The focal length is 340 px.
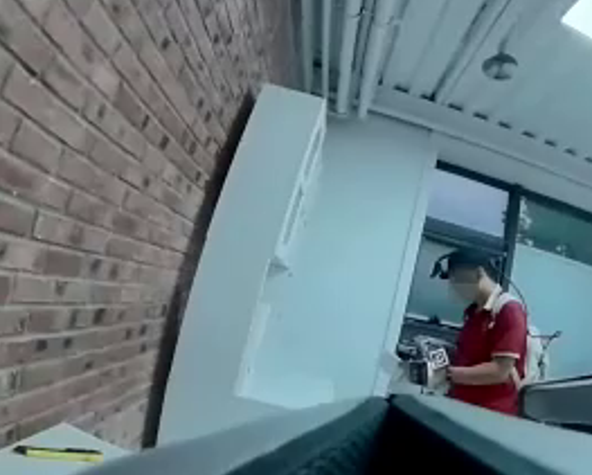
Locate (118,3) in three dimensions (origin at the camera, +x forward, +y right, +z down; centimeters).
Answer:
(56.7, -35.7, -42.8)

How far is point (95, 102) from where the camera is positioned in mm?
628

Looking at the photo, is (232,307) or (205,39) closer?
(205,39)

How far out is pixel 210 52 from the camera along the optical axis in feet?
3.20

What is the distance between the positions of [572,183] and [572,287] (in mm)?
1083

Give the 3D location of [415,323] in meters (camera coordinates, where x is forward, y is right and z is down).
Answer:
(2.889, 1.054, 0.790)

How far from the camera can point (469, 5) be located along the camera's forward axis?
1561 mm

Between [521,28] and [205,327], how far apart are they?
227.5 centimetres

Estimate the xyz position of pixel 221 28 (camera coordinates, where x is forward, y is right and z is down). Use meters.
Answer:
(0.972, -0.252, -0.629)

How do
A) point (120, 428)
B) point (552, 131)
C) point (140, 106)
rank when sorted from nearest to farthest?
point (140, 106)
point (120, 428)
point (552, 131)

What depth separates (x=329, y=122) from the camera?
2.64 metres

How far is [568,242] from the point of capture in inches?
106.54

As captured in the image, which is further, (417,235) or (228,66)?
(417,235)

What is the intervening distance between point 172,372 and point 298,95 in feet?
3.71

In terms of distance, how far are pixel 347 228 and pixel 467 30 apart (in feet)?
5.25

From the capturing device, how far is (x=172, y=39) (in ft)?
2.56

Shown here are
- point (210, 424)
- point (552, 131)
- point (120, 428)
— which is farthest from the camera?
point (552, 131)

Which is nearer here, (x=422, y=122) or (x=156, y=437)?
(x=156, y=437)

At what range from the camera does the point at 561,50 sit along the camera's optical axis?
1529 mm

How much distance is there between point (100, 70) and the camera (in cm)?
60.6

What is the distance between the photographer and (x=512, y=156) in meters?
2.45

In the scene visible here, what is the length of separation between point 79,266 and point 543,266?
3.46 m

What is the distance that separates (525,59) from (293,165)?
1792 mm
